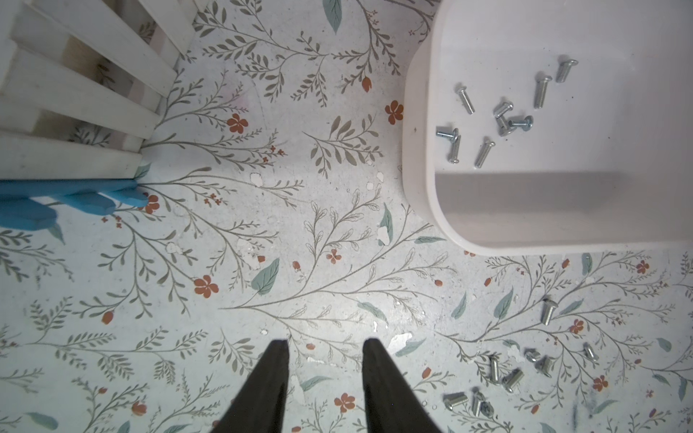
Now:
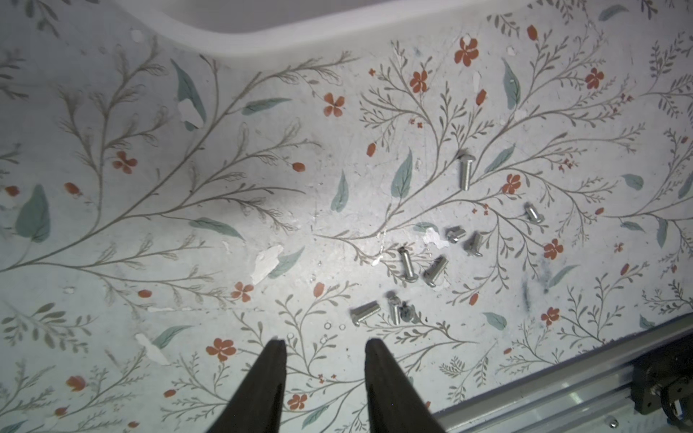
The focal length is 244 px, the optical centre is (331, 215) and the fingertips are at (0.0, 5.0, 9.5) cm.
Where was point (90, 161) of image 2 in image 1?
[313, 251]
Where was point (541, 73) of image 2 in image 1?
[607, 256]
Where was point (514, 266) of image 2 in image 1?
[569, 389]
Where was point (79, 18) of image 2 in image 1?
[342, 171]
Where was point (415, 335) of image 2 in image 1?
[486, 428]
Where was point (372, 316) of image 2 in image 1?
[460, 404]
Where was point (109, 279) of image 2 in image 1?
[292, 330]
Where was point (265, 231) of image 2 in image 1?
[403, 321]
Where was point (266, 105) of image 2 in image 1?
[430, 240]
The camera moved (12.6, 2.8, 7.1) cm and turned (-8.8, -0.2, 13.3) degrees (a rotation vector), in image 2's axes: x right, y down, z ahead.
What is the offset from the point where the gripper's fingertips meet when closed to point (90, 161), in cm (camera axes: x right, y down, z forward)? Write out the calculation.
Match in image 1: (313, 251)
Lens distortion: small
With the camera's turn undone = (313, 251) rotated by (8.8, 0.2, -13.3) degrees = (318, 217)
Disparity in x = 318 − 90 = 228 px
Pixels from centre = 318 − 331 = -13 px
Depth = (focal length × move right − pixels from centre × move ahead) ÷ disparity = (244 × 12.6 − (-13) × 7.1) ÷ 228 = (3074.4 − (-92.3)) ÷ 228 = 3166.7 ÷ 228 = 13.9 cm
Right of the camera ≈ -13.7 cm
Down from the camera ≈ -2.9 cm
From the fingertips = (right, down, depth) − fingertips = (-13.7, -2.9, 13.9) − (0.0, 5.0, 9.5) = (-13.7, -7.9, 4.4) cm
Between the fingers? no
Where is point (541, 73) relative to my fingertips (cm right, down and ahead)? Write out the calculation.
Match in image 1: (607, 256)
Lens distortion: small, but non-square pixels can throw off triangulation
Depth ≈ 16.3 cm
Right of the camera ≈ 14.2 cm
Down from the camera ≈ -9.0 cm
From the fingertips = (right, down, depth) − fingertips = (14.2, -9.0, 16.3) − (0.0, 5.0, 9.5) = (14.2, -14.0, 6.8) cm
Between the fingers? no
